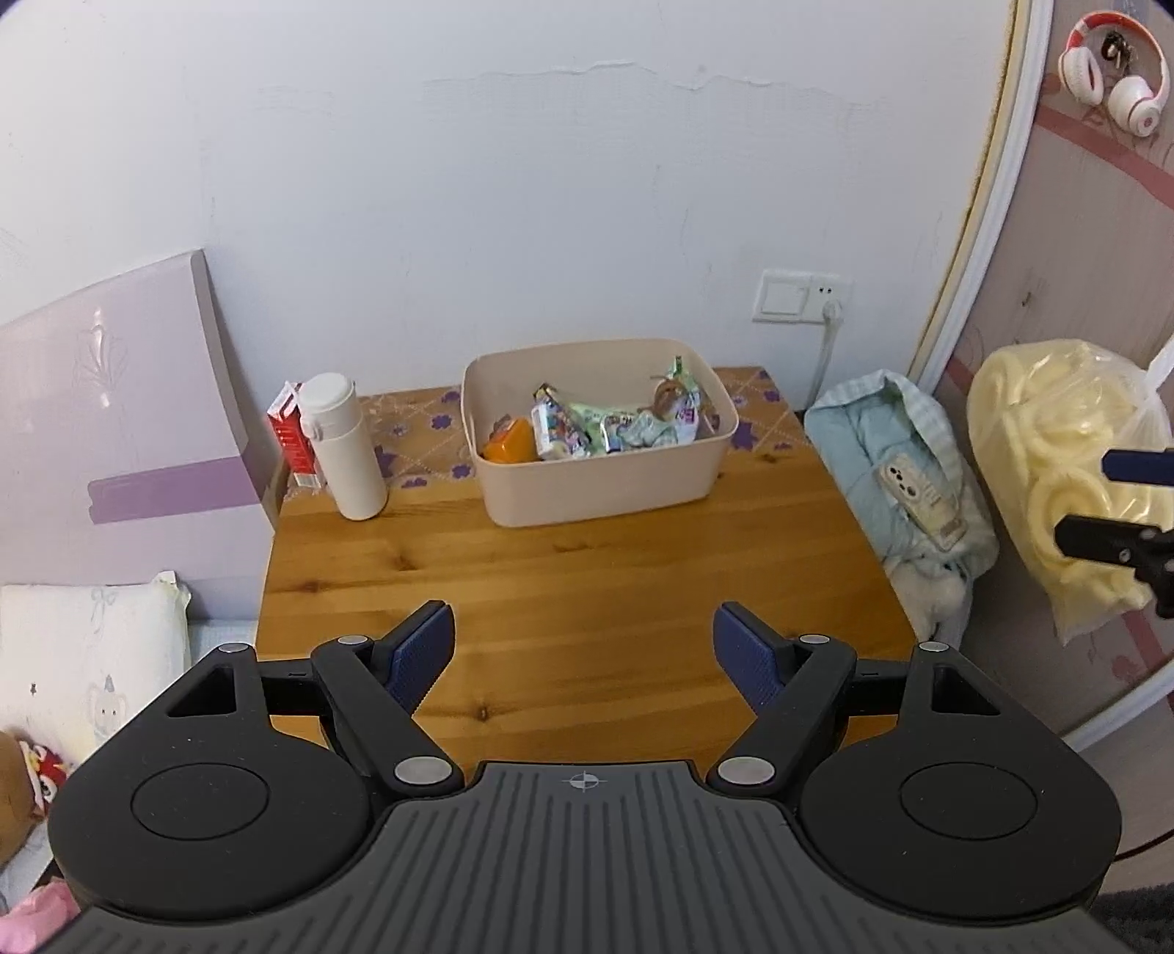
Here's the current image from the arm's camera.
(1) A time-of-flight sensor at the camera times light round trips. Which gives the shorter round trip: the white bottle at x=328, y=402 or the wall socket?
Solution: the white bottle
(2) Which direction, left or right as seen in the image, should the white bottle at x=328, y=402 be nudged to get it closer to the wall socket?
Solution: right
(3) If a depth map placed the wall socket at the distance where the white bottle at x=328, y=402 really is, would the mapped distance for the wall socket be too high or too low?
Solution: too low
(4) Suppose the frame gets spun around a half turn. Would the white bottle at x=328, y=402 then be to the right or left of the wall socket?
Solution: right
(5) When sorting by increasing size, is it an error if the white bottle at x=328, y=402 comes earlier than the beige bin at x=593, y=372?
Solution: no
